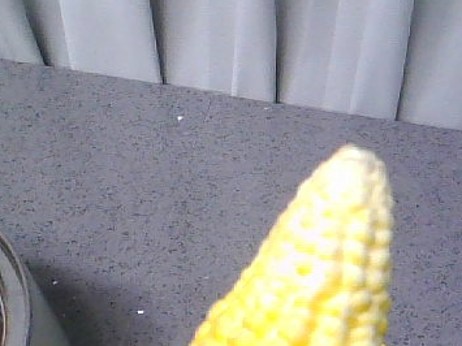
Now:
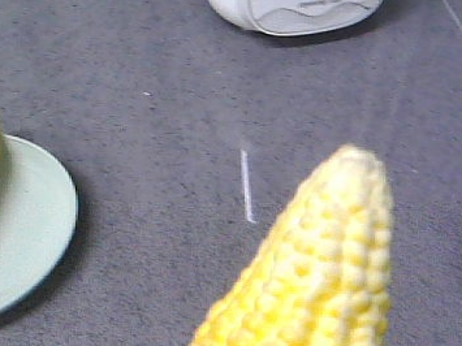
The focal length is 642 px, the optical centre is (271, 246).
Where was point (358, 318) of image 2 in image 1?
moved
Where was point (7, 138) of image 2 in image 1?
out of view
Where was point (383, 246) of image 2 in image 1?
moved
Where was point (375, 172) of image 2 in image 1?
moved
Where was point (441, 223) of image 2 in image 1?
out of view
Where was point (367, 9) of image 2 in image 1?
out of view
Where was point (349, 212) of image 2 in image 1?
moved
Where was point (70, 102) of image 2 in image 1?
[454, 317]
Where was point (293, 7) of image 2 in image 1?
out of view
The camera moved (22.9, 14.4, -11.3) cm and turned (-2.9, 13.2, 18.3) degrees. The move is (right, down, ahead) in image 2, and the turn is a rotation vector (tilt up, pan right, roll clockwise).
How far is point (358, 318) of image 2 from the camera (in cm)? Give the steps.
In image 1: it moved, so can't triangulate
Estimated depth ≈ 10.3 cm
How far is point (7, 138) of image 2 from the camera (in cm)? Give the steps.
In image 1: out of view, so can't triangulate
Estimated depth ≈ 56.3 cm
